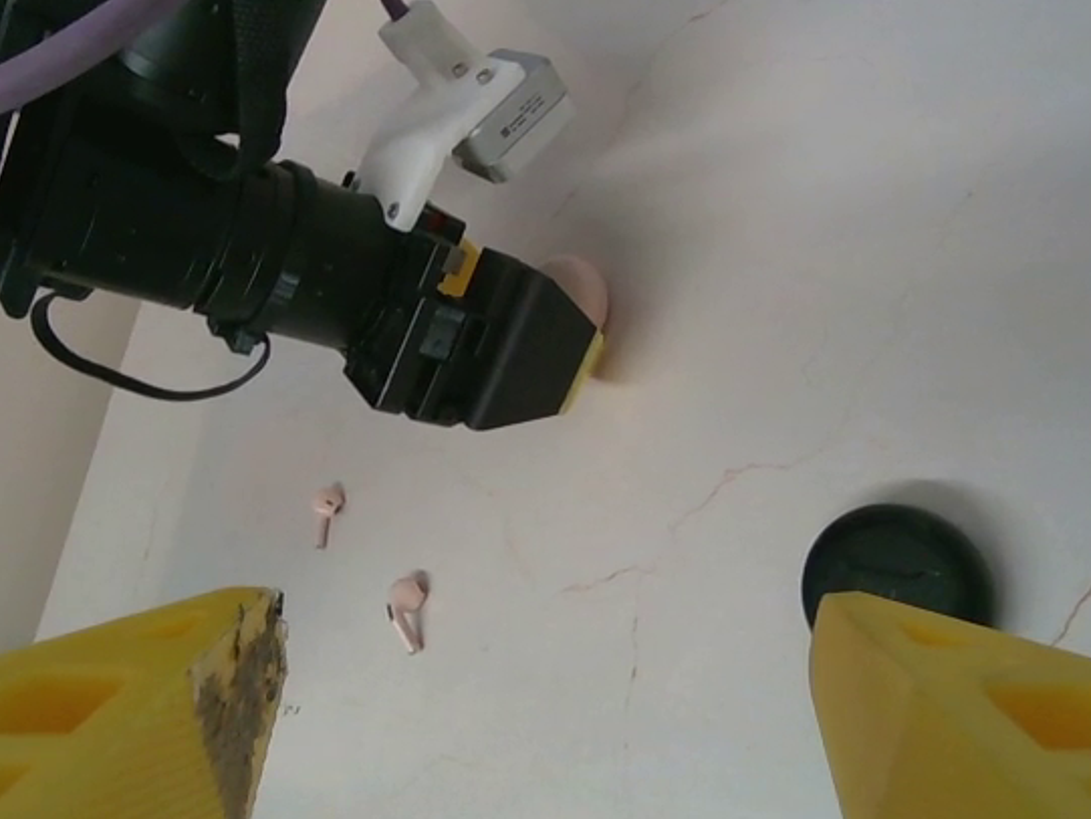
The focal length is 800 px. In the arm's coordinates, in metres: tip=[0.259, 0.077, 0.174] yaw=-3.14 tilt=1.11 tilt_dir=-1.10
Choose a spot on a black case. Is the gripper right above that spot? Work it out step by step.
Black case: at (898, 565)
Spot straight below the gripper: (978, 685)
Gap right in the image ≈ -0.008 m
Gap up in the image ≈ 0.028 m
Image right, in the arm's axes = (cos(yaw), sin(yaw)) = (cos(-3.14), sin(-3.14)) = (-1.000, -0.002)
Image up, in the arm's axes = (-sin(yaw), cos(yaw)) = (0.002, -1.000)
Move = gap right × image right + gap up × image up = -0.008 × (-1.000, -0.002) + 0.028 × (0.002, -1.000) = (0.008, -0.028) m
Target = tip + move = (0.259, 0.077) + (0.008, -0.028) = (0.267, 0.049) m
Length of the move = √(0.008² + (-0.028)²) = 0.029 m
Lined up (within 0.02 m)? 0.029 ≥ 0.02, so no
